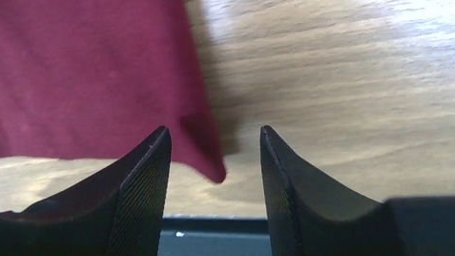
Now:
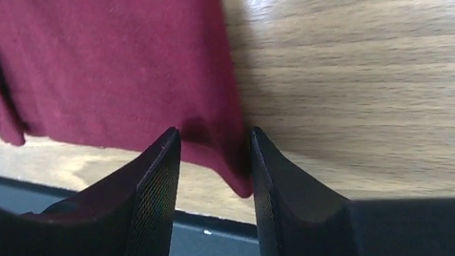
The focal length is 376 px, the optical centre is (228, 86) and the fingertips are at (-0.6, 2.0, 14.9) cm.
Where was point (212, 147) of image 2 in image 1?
[185, 142]
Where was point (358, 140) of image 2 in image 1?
[311, 120]
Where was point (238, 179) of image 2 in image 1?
[212, 170]
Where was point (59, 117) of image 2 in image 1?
[26, 131]
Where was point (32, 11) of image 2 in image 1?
out of view
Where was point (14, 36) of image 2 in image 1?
out of view
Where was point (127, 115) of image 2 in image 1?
[97, 120]
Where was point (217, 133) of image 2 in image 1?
[190, 127]
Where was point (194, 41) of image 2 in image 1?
[163, 42]
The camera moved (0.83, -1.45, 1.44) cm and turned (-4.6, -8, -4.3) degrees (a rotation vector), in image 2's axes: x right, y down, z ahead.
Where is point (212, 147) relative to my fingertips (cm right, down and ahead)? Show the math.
In image 1: (185, 142)
Lens distortion: small
With the camera's turn undone = (185, 142) rotated by (4.6, 8, 4.3) degrees = (235, 110)
Shift in y = 110 - 147 = -37 px
Pixels from centre = 110 - 86 = 24 px
Depth = (focal length * move down - pixels from centre * move ahead) / shift = (376 * (-1.45) - 24 * 1.44) / (-37) = (-545.2 - 34.56) / (-37) = -579.76 / (-37) = 15.7 cm
Right of the camera = (x - centre x) * depth / focal length = (212 - 228) * 15.7 / 376 = -0.7 cm
Down from the camera = (y - centre y) * depth / focal length = (147 - 86) * 15.7 / 376 = 2.5 cm
From the fingertips = (right, down, depth) - fingertips = (-0.7, 2.5, 15.7) - (-0.6, 2.0, 14.9) = (-0.1, 0.5, 0.8) cm
Between the fingers? yes
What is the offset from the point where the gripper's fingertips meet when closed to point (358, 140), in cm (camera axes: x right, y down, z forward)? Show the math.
In image 1: (311, 120)
Lens distortion: small
With the camera's turn undone = (311, 120) rotated by (4.6, 8, 4.3) degrees = (366, 99)
Shift in y = 99 - 140 = -41 px
Pixels from centre = 99 - 86 = 13 px
Depth = (focal length * move down - pixels from centre * move ahead) / shift = (376 * (-1.45) - 13 * 1.44) / (-41) = (-545.2 - 18.72) / (-41) = -563.92 / (-41) = 13.8 cm
Right of the camera = (x - centre x) * depth / focal length = (358 - 228) * 13.8 / 376 = 4.8 cm
Down from the camera = (y - centre y) * depth / focal length = (140 - 86) * 13.8 / 376 = 2.0 cm
From the fingertips = (right, down, depth) - fingertips = (4.8, 2.0, 13.8) - (-0.6, 2.0, 14.9) = (5.4, 0.0, -1.1) cm
Between the fingers? no
